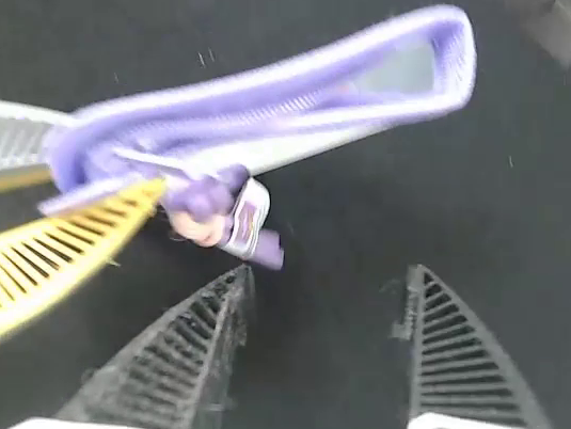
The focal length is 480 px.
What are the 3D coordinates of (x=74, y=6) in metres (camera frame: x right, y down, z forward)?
(-0.140, -0.137, 0.324)

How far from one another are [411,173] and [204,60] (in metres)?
0.166

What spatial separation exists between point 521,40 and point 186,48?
0.264 m

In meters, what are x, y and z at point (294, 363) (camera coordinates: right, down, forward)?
(0.005, 0.095, 0.307)

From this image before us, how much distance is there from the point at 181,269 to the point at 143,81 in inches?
5.08

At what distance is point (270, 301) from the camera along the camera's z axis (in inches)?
12.37

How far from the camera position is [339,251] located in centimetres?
33.0

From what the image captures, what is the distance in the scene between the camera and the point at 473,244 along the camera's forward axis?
13.64 inches

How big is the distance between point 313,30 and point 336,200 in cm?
12.7

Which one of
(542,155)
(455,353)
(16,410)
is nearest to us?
(455,353)

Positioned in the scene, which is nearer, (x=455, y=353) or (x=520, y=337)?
(x=455, y=353)

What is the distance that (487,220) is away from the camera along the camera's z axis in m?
0.352

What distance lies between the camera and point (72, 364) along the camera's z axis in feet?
0.926

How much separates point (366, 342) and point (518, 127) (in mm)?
204

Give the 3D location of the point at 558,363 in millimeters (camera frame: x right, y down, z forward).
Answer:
(194, 106, 343)

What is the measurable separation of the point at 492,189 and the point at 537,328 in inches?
4.10

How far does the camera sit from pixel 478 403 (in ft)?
0.290

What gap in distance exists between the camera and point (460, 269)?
34.1 centimetres

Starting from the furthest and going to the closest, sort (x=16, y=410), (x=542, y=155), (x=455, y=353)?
(x=542, y=155), (x=16, y=410), (x=455, y=353)

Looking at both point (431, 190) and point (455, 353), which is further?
point (431, 190)

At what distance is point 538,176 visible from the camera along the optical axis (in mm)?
368

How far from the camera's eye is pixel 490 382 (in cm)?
9.1
